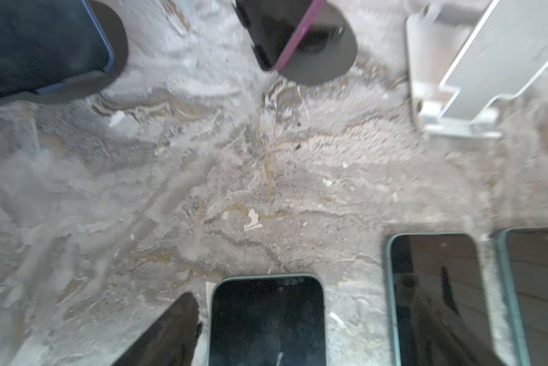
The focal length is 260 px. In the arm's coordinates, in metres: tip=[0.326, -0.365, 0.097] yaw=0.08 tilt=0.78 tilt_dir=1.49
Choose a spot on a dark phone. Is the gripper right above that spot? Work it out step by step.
Dark phone: pixel (267, 332)
Spot straight below the gripper: (282, 280)
Gap right in the picture ≈ -0.008 m
Gap up in the picture ≈ -0.027 m
Picture right, in the arm's axes = (cos(yaw), sin(yaw)) = (cos(0.08), sin(0.08)) = (0.997, 0.080)
Picture up, in the arm's axes = (-sin(yaw), cos(yaw)) = (-0.080, 0.997)
Move = gap right × picture right + gap up × picture up = -0.008 × (0.997, 0.080) + (-0.027) × (-0.080, 0.997) = (-0.006, -0.028) m
Target = tip + move = (0.326, -0.365) + (-0.006, -0.028) = (0.320, -0.393) m
Length of the move = √((-0.006)² + (-0.028)²) = 0.029 m
Lined up (within 0.02 m)? 0.029 ≥ 0.02, so no
